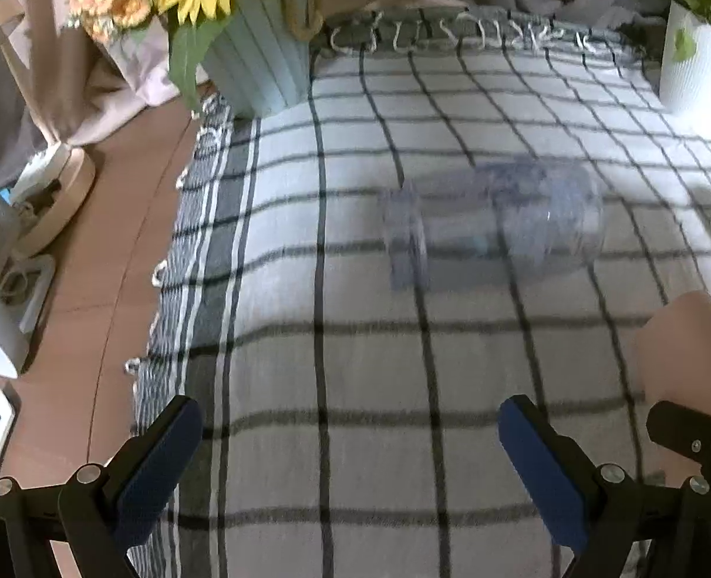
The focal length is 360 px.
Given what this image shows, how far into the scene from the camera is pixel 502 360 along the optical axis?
0.615 feet

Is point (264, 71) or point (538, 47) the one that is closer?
point (264, 71)

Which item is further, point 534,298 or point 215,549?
point 534,298

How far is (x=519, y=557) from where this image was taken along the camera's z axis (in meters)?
0.13

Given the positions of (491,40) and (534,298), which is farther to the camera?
(491,40)

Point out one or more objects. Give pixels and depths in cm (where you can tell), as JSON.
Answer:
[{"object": "checked cloth", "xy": [354, 343], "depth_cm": 20.5}, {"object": "clear jar", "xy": [495, 224]}]

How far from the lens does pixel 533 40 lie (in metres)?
0.36

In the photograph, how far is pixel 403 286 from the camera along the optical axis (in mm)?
219

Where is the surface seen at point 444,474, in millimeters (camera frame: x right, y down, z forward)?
(45, 94, 162)

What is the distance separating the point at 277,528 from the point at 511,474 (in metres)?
0.12

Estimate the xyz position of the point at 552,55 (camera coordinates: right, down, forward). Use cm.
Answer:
(26.9, -31.9, 36.2)

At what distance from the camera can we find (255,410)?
7.55 inches

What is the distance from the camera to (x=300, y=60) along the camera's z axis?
0.32 meters

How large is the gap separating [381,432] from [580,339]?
12.9 centimetres

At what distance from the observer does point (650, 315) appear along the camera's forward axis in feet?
0.60

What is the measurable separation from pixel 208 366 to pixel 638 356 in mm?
272

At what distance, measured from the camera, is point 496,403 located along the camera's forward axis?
0.18 m

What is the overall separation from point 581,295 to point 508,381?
0.08 m
